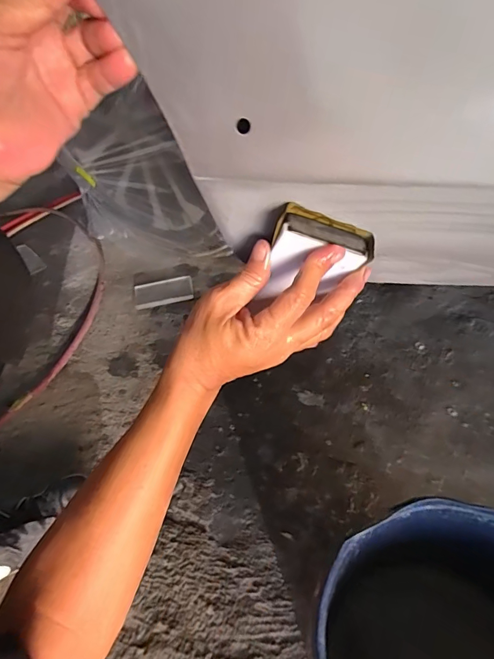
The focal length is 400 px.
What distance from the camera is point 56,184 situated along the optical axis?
52.22 inches

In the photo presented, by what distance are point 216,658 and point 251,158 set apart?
1.726 ft

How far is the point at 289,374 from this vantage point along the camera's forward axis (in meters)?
0.734

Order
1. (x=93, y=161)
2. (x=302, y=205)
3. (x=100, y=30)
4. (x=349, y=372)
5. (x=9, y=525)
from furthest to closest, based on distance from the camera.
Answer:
(x=93, y=161)
(x=349, y=372)
(x=9, y=525)
(x=302, y=205)
(x=100, y=30)

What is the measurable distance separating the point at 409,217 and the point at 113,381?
0.626 meters

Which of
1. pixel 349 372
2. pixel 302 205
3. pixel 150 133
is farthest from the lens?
pixel 150 133

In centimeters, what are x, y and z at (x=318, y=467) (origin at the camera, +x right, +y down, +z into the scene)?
(10.8, 20.9, 60.6)

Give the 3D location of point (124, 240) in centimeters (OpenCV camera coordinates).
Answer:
(-31.7, -23.0, 103.5)

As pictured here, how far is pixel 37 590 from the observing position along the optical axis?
0.271 m

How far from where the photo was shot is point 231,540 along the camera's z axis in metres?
0.546

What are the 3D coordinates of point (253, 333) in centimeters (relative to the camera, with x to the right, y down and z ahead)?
(0.4, 0.3, 29.0)

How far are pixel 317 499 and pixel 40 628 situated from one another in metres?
0.397

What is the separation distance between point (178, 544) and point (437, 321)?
61.7 centimetres

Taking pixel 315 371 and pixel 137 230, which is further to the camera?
pixel 137 230

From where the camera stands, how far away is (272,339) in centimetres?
29.4

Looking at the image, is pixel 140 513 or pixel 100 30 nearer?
pixel 100 30

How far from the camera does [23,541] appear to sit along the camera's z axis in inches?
20.18

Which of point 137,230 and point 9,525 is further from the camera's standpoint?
point 137,230

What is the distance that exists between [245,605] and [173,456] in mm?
309

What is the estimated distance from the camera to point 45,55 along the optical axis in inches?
9.40

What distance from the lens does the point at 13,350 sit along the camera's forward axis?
2.802 feet

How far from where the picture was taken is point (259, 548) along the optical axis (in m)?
0.535

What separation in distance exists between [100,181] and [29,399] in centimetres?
55.1
